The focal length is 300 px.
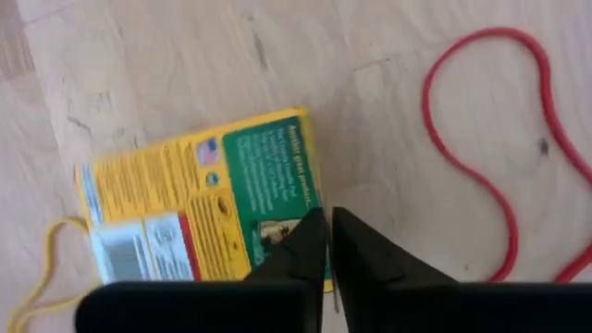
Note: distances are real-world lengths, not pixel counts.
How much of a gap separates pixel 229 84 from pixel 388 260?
3.69 inches

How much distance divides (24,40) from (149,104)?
72 millimetres

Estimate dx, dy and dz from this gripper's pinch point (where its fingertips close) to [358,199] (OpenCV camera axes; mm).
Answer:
(13, -6, 9)

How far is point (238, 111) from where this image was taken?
0.408 feet

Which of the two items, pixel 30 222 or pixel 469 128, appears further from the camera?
pixel 30 222

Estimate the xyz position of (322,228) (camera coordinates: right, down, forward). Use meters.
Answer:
(0.007, 0.017, 0.086)

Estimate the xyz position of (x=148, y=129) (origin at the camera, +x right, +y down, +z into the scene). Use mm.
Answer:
(-66, -17, 132)

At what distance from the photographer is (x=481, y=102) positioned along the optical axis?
108 millimetres

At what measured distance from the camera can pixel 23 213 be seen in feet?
0.483

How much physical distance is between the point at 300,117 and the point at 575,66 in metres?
0.096

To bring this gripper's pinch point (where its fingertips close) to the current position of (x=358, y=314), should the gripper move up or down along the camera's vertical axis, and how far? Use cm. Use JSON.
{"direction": "down", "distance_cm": 1.8}

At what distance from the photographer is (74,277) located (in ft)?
0.473

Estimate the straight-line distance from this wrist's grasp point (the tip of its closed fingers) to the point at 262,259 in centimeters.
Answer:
2.9

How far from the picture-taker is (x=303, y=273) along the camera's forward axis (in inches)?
2.37

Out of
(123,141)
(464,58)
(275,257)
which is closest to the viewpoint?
(275,257)

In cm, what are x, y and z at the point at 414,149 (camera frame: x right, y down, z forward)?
(4.4, -0.7, 11.3)

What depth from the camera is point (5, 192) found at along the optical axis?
0.148m

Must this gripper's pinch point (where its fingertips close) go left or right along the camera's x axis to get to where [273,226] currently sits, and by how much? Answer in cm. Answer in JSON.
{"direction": "left", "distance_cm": 2.0}

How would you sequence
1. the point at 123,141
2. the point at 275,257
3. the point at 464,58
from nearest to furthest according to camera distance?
1. the point at 275,257
2. the point at 464,58
3. the point at 123,141

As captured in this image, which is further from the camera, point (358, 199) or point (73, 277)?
point (73, 277)

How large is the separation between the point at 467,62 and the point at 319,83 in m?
0.054

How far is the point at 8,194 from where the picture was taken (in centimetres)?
14.8

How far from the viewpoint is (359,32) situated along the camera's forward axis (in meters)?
0.114

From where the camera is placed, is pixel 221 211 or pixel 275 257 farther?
pixel 221 211

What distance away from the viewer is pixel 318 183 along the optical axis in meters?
0.115

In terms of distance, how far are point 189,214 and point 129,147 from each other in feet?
0.152

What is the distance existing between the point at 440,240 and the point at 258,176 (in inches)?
2.87
